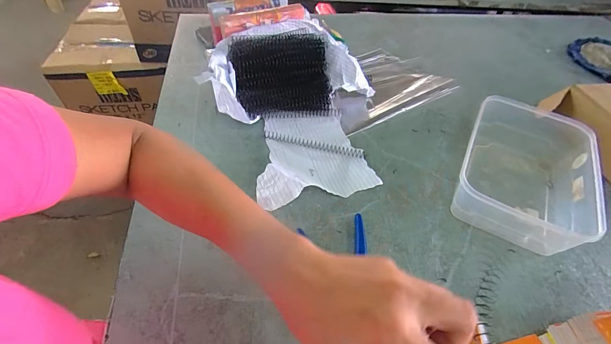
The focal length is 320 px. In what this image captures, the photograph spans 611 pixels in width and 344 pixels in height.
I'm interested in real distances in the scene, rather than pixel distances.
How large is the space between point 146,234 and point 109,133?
172 mm

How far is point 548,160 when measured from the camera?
517mm

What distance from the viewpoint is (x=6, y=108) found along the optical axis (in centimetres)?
19.1

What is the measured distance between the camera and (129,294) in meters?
0.341

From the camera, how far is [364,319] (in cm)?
17.5

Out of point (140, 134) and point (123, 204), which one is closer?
point (140, 134)

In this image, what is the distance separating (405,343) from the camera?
165 millimetres

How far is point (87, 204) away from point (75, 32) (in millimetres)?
764

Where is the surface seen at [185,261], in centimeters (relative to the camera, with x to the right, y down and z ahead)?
(-13.9, 10.4, 36.9)

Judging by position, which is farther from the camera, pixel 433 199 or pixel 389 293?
pixel 433 199

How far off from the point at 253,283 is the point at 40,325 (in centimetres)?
19.2

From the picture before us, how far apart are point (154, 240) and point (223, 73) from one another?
268mm

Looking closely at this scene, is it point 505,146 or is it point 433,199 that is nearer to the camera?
point 433,199

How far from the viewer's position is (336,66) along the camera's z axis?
0.580 m

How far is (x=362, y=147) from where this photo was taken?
0.516m

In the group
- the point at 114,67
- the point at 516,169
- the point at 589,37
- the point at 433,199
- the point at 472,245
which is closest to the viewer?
the point at 472,245

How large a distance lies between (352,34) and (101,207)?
1.283 m

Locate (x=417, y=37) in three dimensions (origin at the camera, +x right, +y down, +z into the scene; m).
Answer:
(0.285, -0.341, 0.808)

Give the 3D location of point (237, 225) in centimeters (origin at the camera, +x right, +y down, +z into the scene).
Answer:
(-5.0, 3.9, 23.2)

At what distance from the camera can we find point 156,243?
0.386 meters

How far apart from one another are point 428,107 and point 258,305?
1.541ft

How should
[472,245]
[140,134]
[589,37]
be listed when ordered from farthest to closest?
[589,37]
[472,245]
[140,134]

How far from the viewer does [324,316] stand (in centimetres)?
18.3
